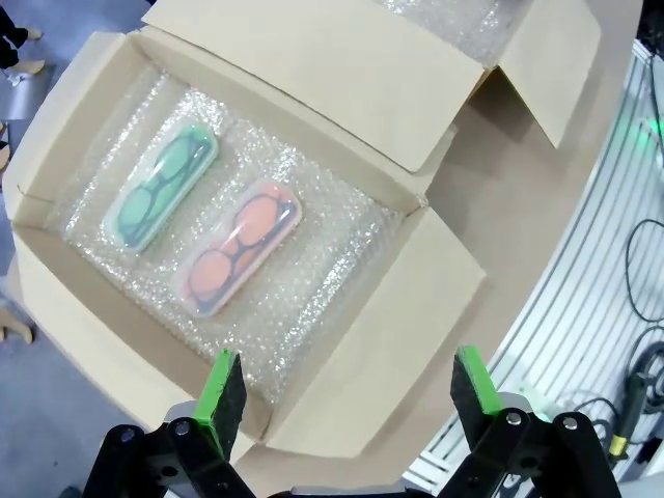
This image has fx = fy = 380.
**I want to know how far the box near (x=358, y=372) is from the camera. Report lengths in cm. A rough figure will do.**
Depth: 30 cm.

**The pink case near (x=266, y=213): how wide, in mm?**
My estimate is 63 mm.

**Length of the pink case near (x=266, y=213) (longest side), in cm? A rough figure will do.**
Around 17 cm long.

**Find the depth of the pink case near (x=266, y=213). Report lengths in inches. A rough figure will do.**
Close to 16 in.

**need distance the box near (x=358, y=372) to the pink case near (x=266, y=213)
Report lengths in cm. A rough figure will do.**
I'd say 20 cm.

